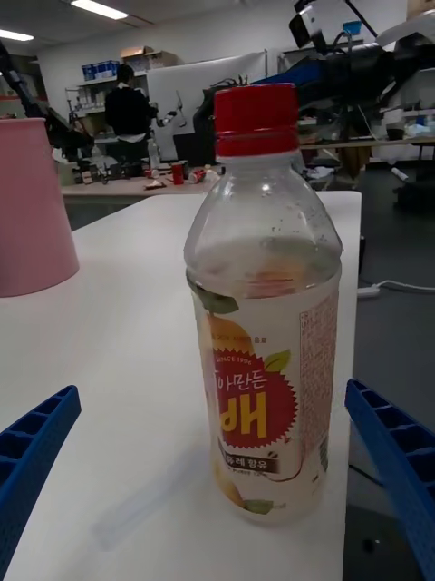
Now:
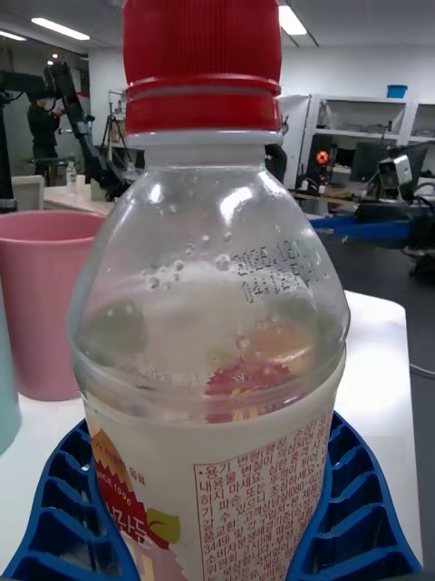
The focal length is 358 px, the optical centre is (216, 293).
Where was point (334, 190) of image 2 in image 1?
[303, 136]
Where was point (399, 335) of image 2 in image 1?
[353, 209]
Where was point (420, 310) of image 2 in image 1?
[408, 235]
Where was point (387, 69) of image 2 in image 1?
[338, 7]
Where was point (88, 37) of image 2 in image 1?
[32, 37]
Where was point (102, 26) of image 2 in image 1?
[43, 22]
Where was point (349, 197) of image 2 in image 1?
[319, 141]
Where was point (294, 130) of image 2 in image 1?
hidden
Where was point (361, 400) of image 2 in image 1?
hidden
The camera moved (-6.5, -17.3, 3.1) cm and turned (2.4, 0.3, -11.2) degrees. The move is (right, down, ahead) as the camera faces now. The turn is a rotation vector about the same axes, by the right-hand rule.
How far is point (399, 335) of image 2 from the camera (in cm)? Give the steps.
In image 1: (353, 209)
Lens distortion: small
With the camera's turn undone = (353, 209) rotated by (-2.4, -0.3, 11.2) degrees = (362, 252)
Shift in y = 252 - 335 = -83 px
Pixels from centre = 252 - 293 = -41 px
Depth = (focal length * move down - pixels from centre * move ahead) / shift = (358 * (-17.3) - (-41) * 3.1) / (-83) = (-6193.4 - (-127.1)) / (-83) = -6066.3 / (-83) = 73.1 cm
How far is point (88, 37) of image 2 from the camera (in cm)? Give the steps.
In image 1: (32, 37)
Lens distortion: small
With the camera's turn undone = (32, 37) rotated by (-2.4, -0.3, 11.2) degrees = (86, 29)
Shift in y = 29 - 37 = -8 px, too small to triangulate
Depth ~ 674.8 cm
